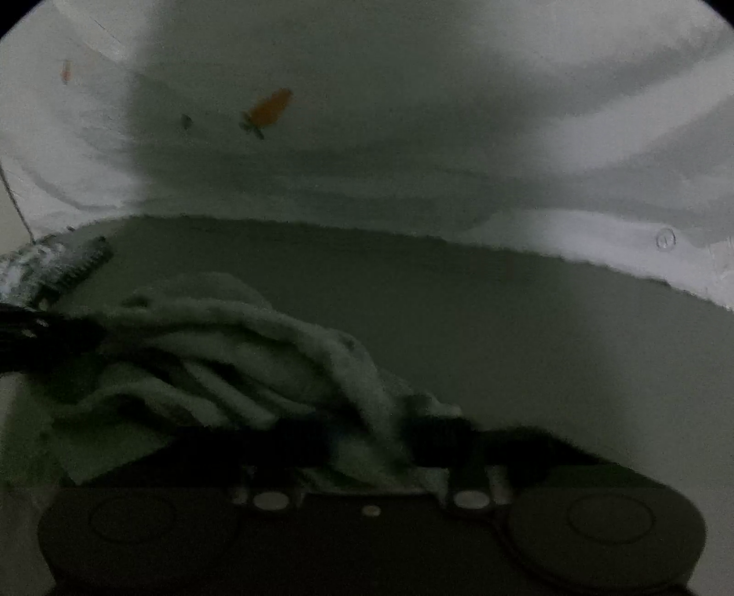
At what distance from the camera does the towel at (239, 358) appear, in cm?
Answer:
About 13.2 cm.
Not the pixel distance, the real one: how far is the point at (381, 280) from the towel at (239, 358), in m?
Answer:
The distance is about 0.130 m.
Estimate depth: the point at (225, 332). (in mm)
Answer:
Around 136 mm.
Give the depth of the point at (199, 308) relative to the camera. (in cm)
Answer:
Depth: 13.4 cm.
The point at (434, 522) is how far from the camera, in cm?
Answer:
I'd estimate 5.1 cm.
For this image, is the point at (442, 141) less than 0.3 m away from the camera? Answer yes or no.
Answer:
Yes
